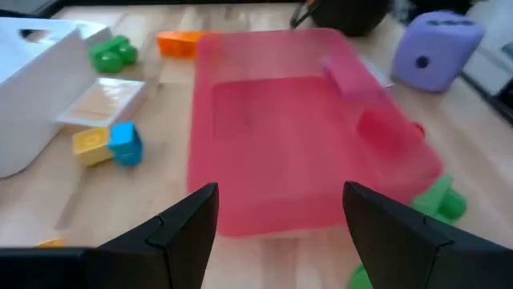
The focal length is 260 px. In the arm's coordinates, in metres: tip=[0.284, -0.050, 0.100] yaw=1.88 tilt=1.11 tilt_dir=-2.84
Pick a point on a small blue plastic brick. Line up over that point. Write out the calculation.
Small blue plastic brick: at (125, 144)
Where the gripper would land: (271, 280)
Offset right in the image ≈ -0.139 m
Offset up in the image ≈ 0.111 m
Image right, in the arm's axes = (cos(yaw), sin(yaw)) = (cos(1.88), sin(1.88)) = (-0.304, 0.953)
Image up, in the arm's axes = (-sin(yaw), cos(yaw)) = (-0.953, -0.304)
Move = offset right × image right + offset up × image up = -0.139 × (-0.304, 0.953) + 0.111 × (-0.953, -0.304) = (-0.064, -0.166) m
New position = tip + move = (0.284, -0.050) + (-0.064, -0.166) = (0.220, -0.216) m
Distance to move = √((-0.064)² + (-0.166)²) = 0.178 m
Lined up to begin with (within 0.02 m)? 0.178 ≥ 0.02, so no
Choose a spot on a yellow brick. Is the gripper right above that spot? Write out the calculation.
Yellow brick: at (91, 152)
Where the gripper would land: (271, 280)
Offset right in the image ≈ -0.175 m
Offset up in the image ≈ 0.110 m
Image right, in the arm's axes = (cos(yaw), sin(yaw)) = (cos(1.88), sin(1.88)) = (-0.304, 0.953)
Image up, in the arm's axes = (-sin(yaw), cos(yaw)) = (-0.953, -0.304)
Move = offset right × image right + offset up × image up = -0.175 × (-0.304, 0.953) + 0.110 × (-0.953, -0.304) = (-0.052, -0.200) m
New position = tip + move = (0.284, -0.050) + (-0.052, -0.200) = (0.232, -0.250) m
Distance to move = √((-0.052)² + (-0.200)²) = 0.207 m
Lined up (within 0.02 m)? 0.207 ≥ 0.02, so no
